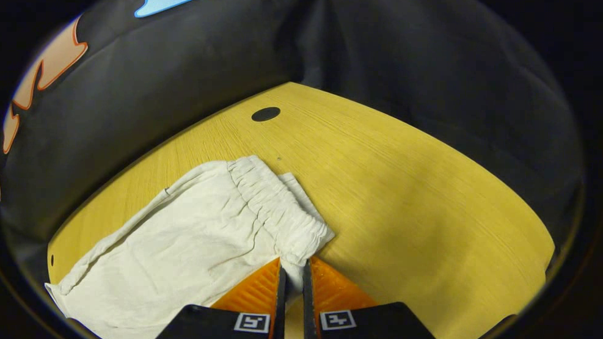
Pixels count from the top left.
[request] depth from camera for the spot at (x=314, y=184)
Give it in m. Leave out the unit.
[reply] 0.213
[request] Calculate the distance from the legs at (x=175, y=253) to the elastic waistband at (x=272, y=204). Give it in m. Leave out the unit.
[reply] 0.115
[request] distance camera the table at (x=418, y=198)
Give it in m. Leave out the unit.
[reply] 0.175
[request] Which object lies further away from the lens, the spot at (x=432, y=154) or the spot at (x=217, y=276)?
[reply] spot at (x=432, y=154)
